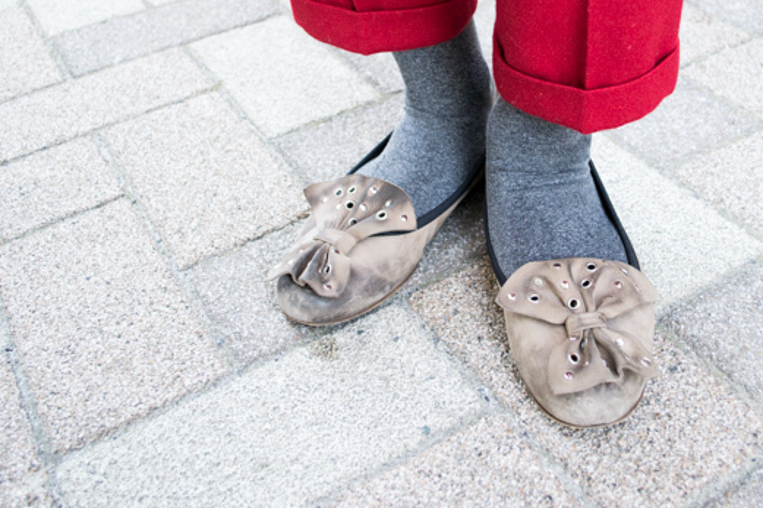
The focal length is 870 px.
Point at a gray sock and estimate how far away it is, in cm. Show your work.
Position in the image: (438, 120)
Edge pixels: (415, 211), (470, 22)
Size in the image = √((470 - 415)² + (211 - 22)²) = 197 px
True size ≈ 14.8 cm
Depth = focal length · true size / size in the image = 870 · 14.8 / 197 = 65.4 cm
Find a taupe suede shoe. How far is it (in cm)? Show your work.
Position in the image: (582, 333)
Edge pixels: (590, 166), (596, 426)
Size in the image = √((596 - 590)² + (426 - 166)²) = 260 px
True size ≈ 16.2 cm
Depth = focal length · true size / size in the image = 870 · 16.2 / 260 = 54.2 cm
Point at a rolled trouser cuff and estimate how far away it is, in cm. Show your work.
Position in the image: (385, 22)
Edge pixels: (298, 24), (472, 16)
Size in the image = √((472 - 298)² + (24 - 16)²) = 174 px
True size ≈ 11.3 cm
Depth = focal length · true size / size in the image = 870 · 11.3 / 174 = 56.5 cm
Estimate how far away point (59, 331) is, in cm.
60.4
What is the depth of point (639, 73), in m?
0.50
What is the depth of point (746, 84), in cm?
83.7
